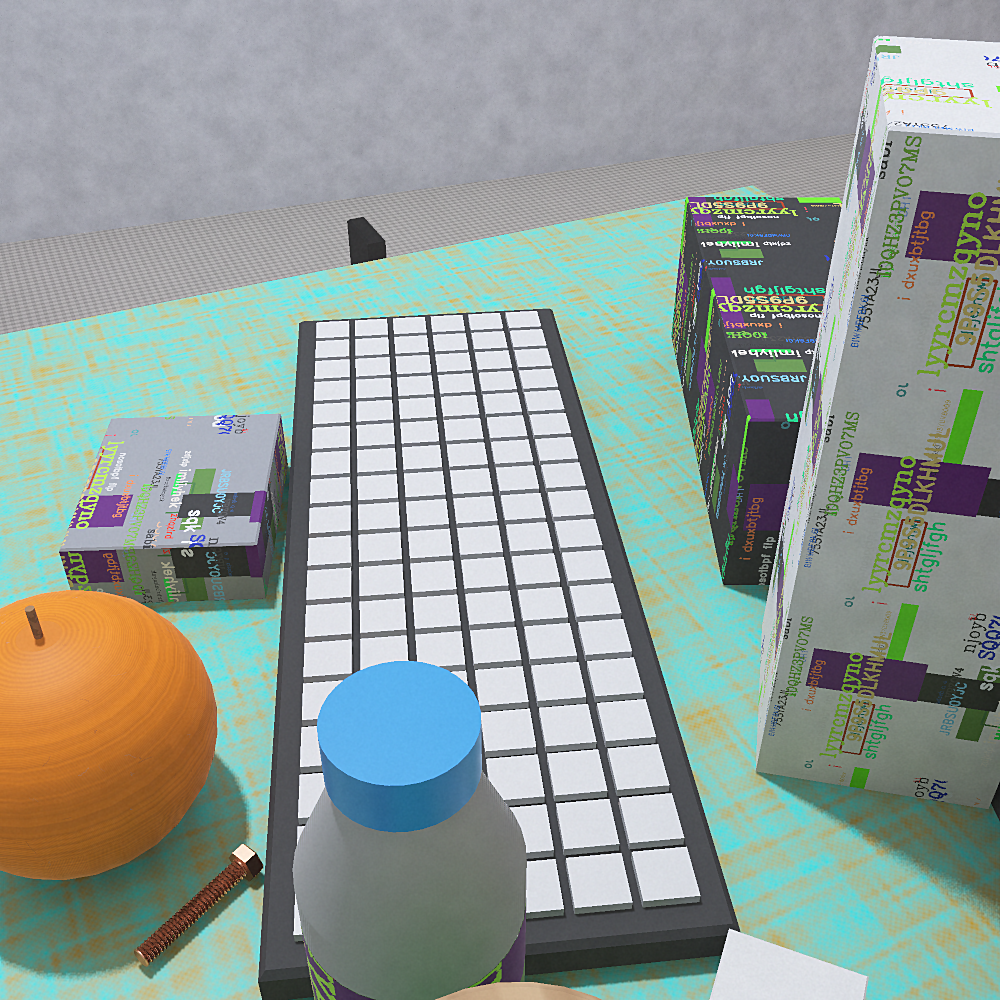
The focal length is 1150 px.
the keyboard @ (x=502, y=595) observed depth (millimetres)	414
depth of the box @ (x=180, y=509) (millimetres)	436
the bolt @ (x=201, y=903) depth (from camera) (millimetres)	326
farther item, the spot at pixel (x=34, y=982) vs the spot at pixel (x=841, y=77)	spot at pixel (x=841, y=77)
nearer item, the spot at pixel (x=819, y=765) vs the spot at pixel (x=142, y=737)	spot at pixel (x=142, y=737)
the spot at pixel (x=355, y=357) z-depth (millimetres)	553
